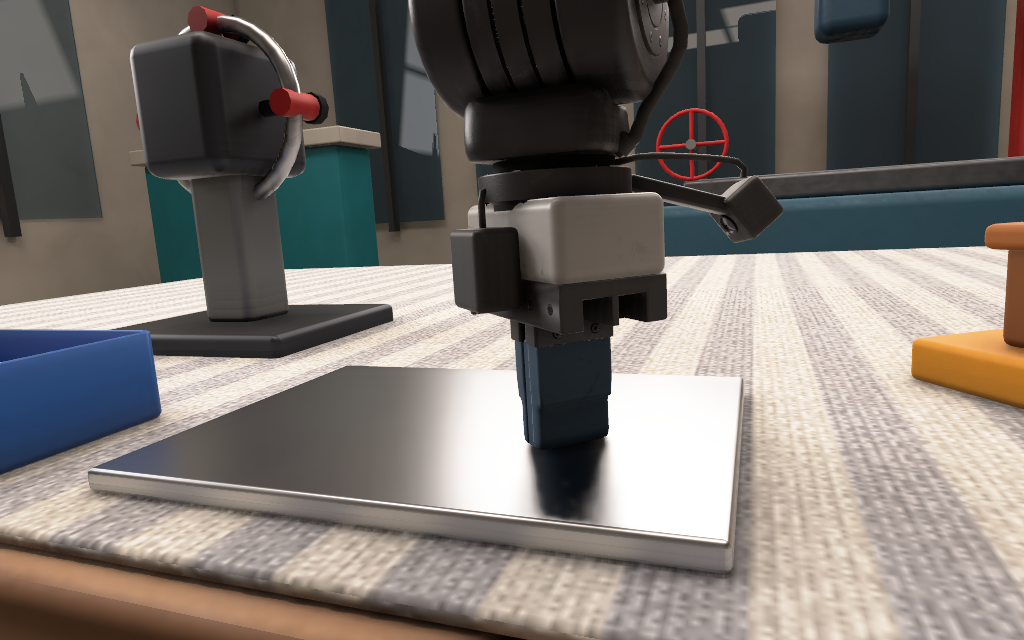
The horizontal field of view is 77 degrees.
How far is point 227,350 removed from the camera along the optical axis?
25.17 inches

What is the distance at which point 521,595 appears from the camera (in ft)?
0.69

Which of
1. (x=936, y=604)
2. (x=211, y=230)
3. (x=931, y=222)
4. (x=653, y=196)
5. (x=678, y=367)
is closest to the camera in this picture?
(x=936, y=604)

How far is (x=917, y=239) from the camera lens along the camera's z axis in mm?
2325

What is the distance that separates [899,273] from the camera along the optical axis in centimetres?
98.9

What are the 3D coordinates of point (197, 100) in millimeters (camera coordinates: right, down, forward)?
(-312, -218, 644)

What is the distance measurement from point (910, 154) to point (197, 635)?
4.57 m

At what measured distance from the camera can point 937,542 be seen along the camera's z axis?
0.23m

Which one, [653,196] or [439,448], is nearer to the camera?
[653,196]

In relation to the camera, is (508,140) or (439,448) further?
(439,448)

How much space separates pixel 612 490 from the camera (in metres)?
0.26

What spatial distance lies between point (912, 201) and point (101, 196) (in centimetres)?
469.7

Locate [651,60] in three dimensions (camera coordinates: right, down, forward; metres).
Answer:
(0.059, -0.109, 0.273)

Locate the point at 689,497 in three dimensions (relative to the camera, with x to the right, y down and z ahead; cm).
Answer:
(6.7, 6.7, 24.7)

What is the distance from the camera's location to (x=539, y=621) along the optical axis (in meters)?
0.20

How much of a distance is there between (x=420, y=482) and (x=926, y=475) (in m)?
0.22

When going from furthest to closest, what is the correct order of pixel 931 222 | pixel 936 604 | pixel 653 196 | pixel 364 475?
pixel 931 222 → pixel 364 475 → pixel 653 196 → pixel 936 604

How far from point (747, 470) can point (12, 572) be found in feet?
1.03

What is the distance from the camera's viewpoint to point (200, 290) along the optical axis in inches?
56.13

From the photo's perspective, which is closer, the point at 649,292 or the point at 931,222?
the point at 649,292

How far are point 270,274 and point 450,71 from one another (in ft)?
1.76

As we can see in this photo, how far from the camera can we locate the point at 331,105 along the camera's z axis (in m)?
5.33

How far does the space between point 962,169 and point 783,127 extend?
6.596 ft
